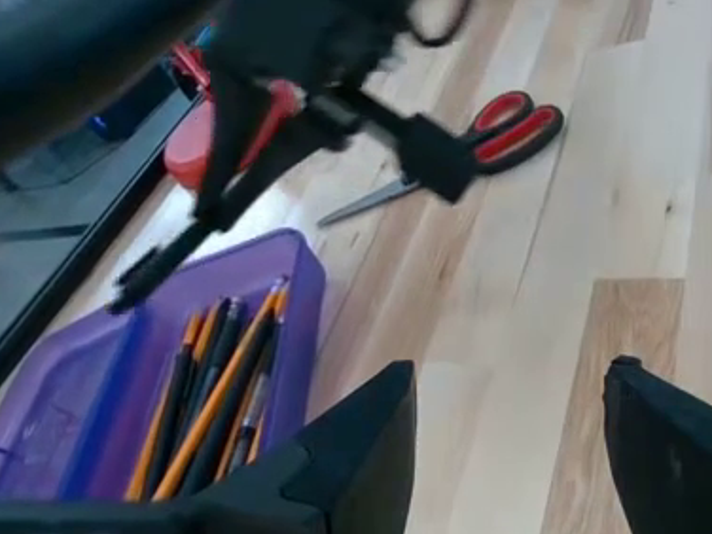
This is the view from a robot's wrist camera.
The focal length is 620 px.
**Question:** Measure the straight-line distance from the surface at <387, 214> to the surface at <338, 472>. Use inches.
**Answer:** 15.2

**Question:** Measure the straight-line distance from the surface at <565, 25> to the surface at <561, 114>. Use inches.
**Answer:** 5.3

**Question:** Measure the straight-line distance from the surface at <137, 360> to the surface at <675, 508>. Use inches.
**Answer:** 16.7

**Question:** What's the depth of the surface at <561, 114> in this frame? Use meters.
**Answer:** 0.411

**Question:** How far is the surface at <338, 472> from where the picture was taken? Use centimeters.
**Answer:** 6.7

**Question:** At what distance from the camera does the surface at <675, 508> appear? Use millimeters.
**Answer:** 71

